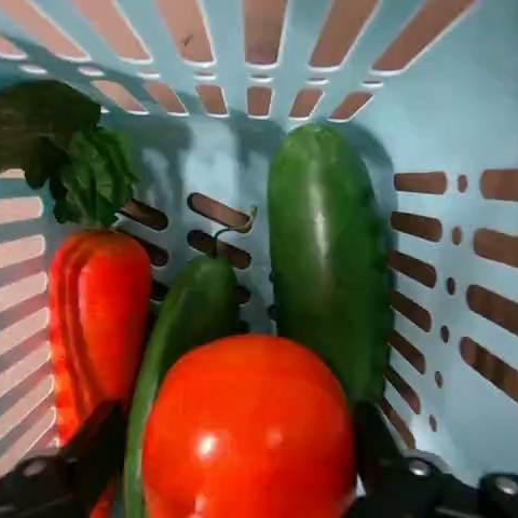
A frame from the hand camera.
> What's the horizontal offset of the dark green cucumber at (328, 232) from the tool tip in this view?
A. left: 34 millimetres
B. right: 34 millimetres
B. right: 34 millimetres
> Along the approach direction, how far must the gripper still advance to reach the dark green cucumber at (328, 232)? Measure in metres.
0.019 metres.
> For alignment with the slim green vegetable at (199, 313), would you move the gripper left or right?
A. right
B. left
B. left
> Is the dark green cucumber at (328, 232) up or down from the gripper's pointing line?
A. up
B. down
A. up
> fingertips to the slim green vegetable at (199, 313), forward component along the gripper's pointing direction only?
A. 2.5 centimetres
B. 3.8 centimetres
A. 2.5 centimetres
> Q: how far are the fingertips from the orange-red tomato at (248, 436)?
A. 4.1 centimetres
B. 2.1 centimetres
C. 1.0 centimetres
A. 4.1 centimetres
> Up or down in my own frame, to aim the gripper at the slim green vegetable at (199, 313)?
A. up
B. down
A. up
